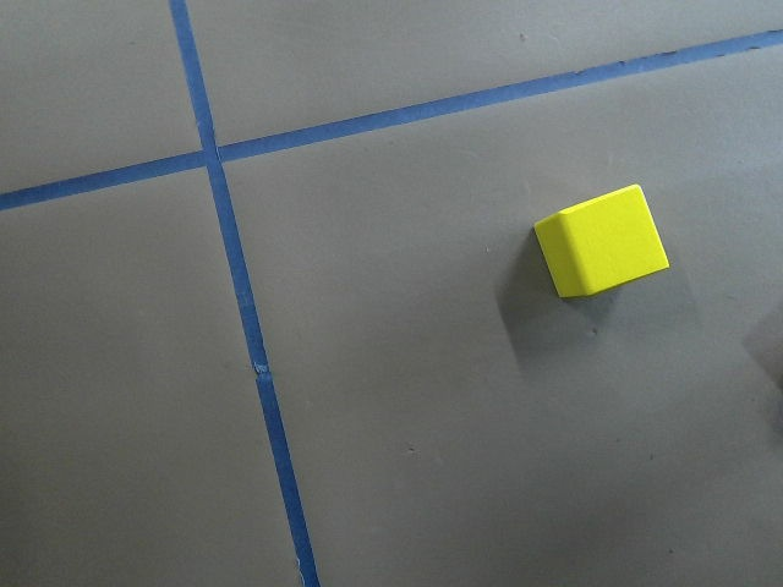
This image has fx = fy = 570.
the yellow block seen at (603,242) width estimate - 6 centimeters
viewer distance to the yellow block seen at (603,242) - 31 centimeters
